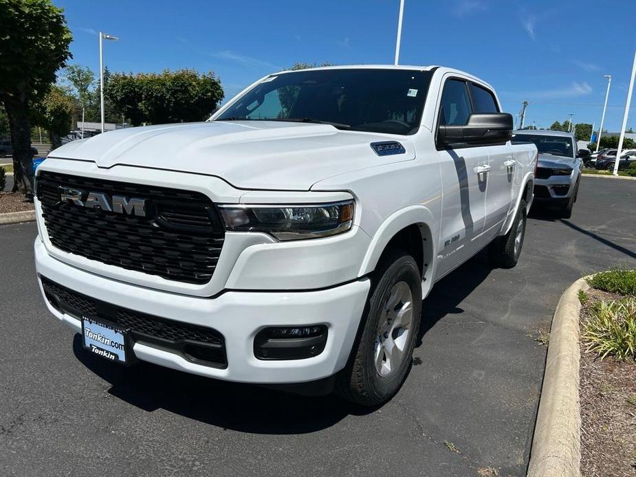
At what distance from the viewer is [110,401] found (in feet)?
9.71

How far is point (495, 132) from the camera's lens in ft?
10.9

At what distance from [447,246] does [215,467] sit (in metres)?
2.03

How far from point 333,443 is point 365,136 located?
174 cm

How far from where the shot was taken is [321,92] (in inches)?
154

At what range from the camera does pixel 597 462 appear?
248 cm

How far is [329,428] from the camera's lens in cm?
279

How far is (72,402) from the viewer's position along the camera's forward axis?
9.59ft

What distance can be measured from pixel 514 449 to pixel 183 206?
82.5 inches

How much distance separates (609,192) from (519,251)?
14.2m

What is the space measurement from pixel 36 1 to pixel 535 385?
911 centimetres

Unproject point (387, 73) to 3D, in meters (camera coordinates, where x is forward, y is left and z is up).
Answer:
(3.88, -0.53, 1.25)

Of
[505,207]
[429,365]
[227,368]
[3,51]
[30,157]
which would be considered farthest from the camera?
[30,157]

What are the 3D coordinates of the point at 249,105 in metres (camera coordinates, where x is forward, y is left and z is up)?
(4.21, 0.56, 1.09)

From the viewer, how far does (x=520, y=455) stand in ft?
8.71

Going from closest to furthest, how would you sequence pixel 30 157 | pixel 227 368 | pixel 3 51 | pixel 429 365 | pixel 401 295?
pixel 227 368, pixel 401 295, pixel 429 365, pixel 3 51, pixel 30 157

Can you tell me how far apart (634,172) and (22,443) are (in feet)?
107

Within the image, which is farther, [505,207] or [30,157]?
[30,157]

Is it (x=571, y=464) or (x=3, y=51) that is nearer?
(x=571, y=464)

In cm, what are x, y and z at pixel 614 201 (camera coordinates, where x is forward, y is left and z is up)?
(1548, -894, 111)

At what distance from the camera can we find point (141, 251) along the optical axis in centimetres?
236

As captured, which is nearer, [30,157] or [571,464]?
[571,464]

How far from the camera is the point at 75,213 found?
8.48 feet
